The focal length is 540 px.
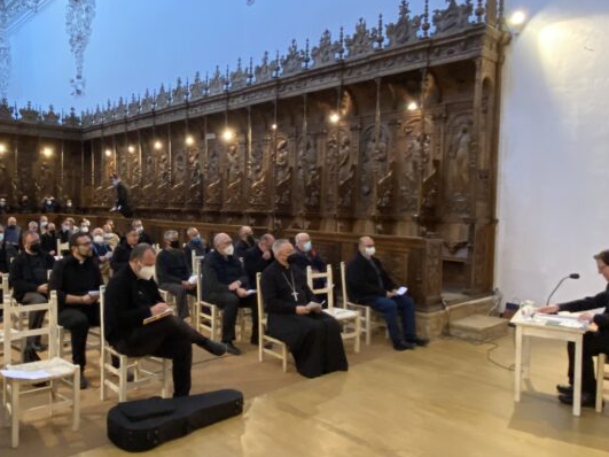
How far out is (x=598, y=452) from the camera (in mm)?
3790

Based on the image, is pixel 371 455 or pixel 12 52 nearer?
pixel 371 455

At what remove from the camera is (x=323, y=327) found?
4936mm

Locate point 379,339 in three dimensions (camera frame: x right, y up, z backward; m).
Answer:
(0.77, -1.24, -6.40)

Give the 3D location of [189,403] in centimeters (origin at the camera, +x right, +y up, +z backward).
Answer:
(-79, -118, -359)

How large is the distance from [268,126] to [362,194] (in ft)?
8.59

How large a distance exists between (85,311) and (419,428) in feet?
8.92

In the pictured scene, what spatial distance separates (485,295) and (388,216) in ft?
6.18

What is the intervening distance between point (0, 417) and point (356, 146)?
726 centimetres

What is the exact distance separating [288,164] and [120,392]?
23.6 ft

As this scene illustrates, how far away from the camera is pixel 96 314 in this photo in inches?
176

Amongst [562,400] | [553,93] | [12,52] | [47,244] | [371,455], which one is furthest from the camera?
[12,52]

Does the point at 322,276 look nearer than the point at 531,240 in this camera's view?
Yes

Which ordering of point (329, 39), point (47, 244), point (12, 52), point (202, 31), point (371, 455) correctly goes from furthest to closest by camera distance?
point (12, 52) → point (202, 31) → point (329, 39) → point (47, 244) → point (371, 455)

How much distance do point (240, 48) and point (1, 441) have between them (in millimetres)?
10327

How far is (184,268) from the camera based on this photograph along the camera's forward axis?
6.88 metres

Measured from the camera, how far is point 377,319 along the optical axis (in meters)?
6.81

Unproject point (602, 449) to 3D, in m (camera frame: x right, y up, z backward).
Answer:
(1.80, -1.38, -3.85)

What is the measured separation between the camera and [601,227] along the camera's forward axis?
7373 mm

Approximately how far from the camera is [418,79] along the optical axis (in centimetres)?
864

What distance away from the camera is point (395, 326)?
19.7 feet

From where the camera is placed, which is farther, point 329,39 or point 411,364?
point 329,39

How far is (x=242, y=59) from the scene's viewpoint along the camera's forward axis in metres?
12.0
